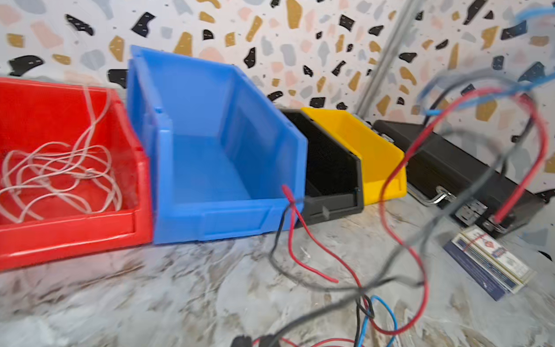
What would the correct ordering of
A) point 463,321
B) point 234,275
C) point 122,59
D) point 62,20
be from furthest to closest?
point 122,59 > point 62,20 > point 463,321 > point 234,275

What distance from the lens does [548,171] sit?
612 millimetres

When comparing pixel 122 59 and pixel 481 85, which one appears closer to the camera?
pixel 122 59

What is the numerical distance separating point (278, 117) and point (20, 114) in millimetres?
266

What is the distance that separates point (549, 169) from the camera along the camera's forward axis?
0.61 m

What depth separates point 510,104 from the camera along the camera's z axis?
657 millimetres

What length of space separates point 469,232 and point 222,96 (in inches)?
15.92

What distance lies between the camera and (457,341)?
325 millimetres

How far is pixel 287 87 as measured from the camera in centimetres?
76.0

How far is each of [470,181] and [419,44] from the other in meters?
0.42

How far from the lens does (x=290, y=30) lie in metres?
0.68

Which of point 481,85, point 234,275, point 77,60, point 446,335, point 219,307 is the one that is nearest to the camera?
point 219,307

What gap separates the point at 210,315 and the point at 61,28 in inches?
18.76

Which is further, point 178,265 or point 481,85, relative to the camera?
point 481,85

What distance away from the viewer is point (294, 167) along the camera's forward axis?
1.018 ft

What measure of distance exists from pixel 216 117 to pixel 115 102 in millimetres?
169

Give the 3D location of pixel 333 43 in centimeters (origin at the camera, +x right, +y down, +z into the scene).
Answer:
(13.6, -30.3, 75.9)

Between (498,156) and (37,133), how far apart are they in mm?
817

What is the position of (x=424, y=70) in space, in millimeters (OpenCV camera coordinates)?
(369, -243, 789)

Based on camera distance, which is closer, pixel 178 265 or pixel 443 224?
pixel 178 265

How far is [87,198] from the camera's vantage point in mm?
287

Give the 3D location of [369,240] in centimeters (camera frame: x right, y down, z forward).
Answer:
(12.2, 8.6, 40.9)

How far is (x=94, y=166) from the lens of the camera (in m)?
0.32
